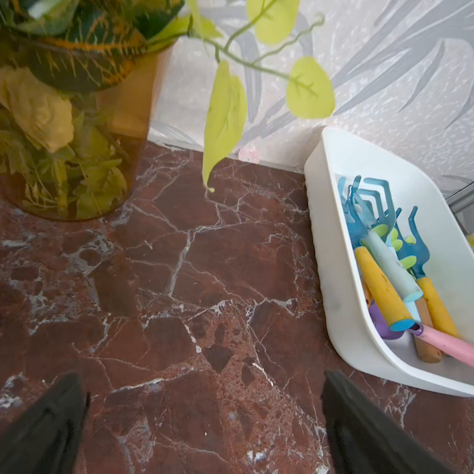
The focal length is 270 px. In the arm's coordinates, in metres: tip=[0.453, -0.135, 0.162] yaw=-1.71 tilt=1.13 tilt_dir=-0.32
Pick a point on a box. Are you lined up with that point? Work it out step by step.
Box: pixel (333, 287)
Spot straight below the gripper: (134, 415)
Gap right in the image ≈ 0.202 m
Gap up in the image ≈ 0.117 m
Image right, in the arm's axes = (cos(yaw), sin(yaw)) = (cos(-1.71), sin(-1.71)) = (-0.139, -0.990)
Image up, in the arm's axes = (-sin(yaw), cos(yaw)) = (0.990, -0.139)
Move = gap right × image right + gap up × image up = 0.202 × (-0.139, -0.990) + 0.117 × (0.990, -0.139) = (0.088, -0.216) m
Target = tip + move = (0.453, -0.135) + (0.088, -0.216) = (0.541, -0.351) m
Length of the move = √(0.088² + (-0.216)²) = 0.233 m
Lined up (within 0.02 m)? 0.233 ≥ 0.02, so no
